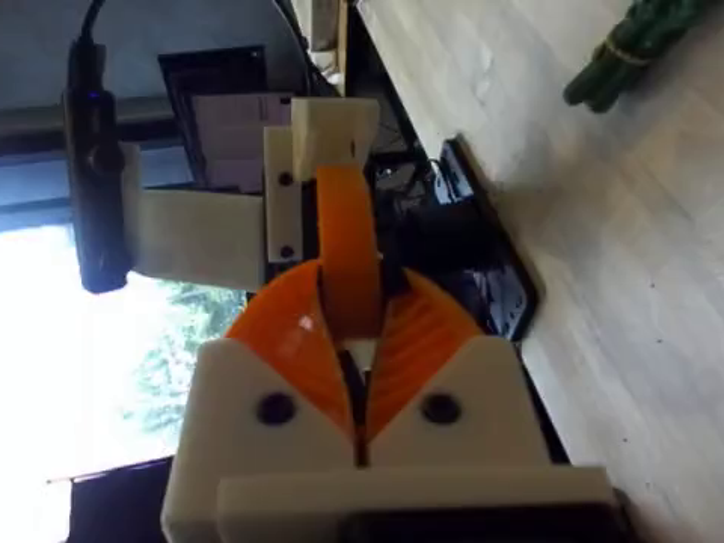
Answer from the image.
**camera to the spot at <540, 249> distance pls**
16.1in or so.

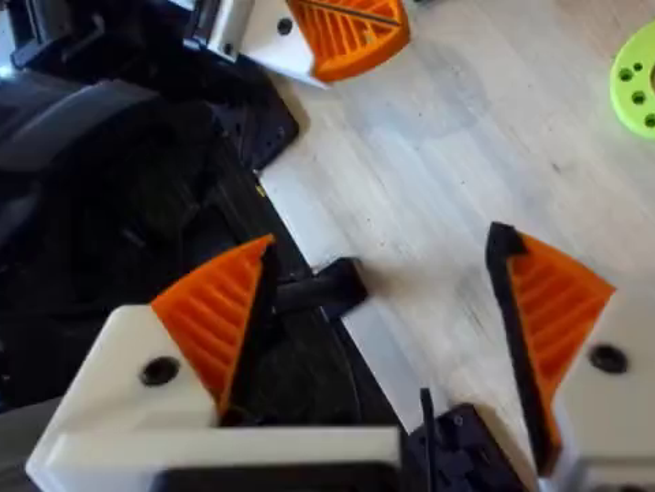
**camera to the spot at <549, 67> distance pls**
15.3in or so.

